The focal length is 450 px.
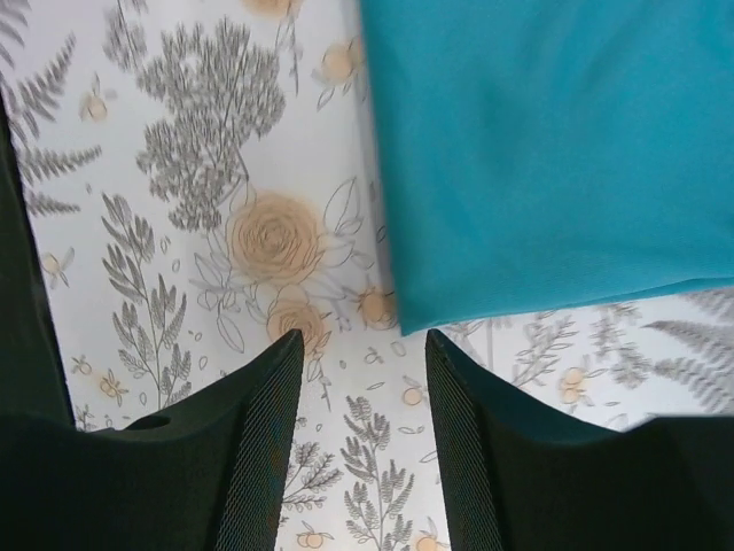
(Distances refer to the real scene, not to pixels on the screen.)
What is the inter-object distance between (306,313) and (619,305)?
0.14m

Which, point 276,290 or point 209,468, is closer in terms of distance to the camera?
point 209,468

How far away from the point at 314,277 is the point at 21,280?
13.6 centimetres

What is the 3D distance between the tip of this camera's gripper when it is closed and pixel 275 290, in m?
0.07

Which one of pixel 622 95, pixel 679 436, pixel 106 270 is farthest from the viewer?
pixel 106 270

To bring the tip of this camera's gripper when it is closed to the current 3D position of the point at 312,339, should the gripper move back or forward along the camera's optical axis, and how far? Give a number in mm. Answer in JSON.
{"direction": "forward", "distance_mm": 62}

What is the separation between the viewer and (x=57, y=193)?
195 millimetres

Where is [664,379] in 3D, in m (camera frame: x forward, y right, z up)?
(0.214, 0.143, -0.047)

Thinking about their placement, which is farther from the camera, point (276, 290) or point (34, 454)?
point (276, 290)

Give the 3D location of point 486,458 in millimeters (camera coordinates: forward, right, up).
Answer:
(72, 19, -29)

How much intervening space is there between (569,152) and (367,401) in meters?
0.14

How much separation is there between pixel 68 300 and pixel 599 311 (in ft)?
0.81

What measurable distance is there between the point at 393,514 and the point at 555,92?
21.4 cm

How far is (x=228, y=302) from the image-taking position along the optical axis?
20.7cm

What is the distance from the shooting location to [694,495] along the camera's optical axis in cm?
3.1

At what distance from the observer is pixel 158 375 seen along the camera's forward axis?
0.710ft

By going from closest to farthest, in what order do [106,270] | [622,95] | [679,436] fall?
[679,436] < [622,95] < [106,270]

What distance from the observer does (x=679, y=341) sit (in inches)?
8.25

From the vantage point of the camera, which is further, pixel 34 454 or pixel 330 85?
pixel 330 85

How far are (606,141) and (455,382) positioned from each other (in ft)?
0.46

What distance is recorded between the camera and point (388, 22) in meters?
0.17

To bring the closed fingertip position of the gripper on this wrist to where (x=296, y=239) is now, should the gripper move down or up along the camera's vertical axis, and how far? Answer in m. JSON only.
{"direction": "up", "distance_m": 0.037}

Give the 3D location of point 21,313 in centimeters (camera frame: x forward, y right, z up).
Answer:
(20.9, -16.2, -1.6)

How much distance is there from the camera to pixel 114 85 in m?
0.18

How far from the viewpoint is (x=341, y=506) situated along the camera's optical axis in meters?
0.23

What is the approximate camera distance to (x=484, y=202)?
190 mm

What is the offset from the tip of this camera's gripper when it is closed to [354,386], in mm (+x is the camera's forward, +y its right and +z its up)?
(67, -5, -32)
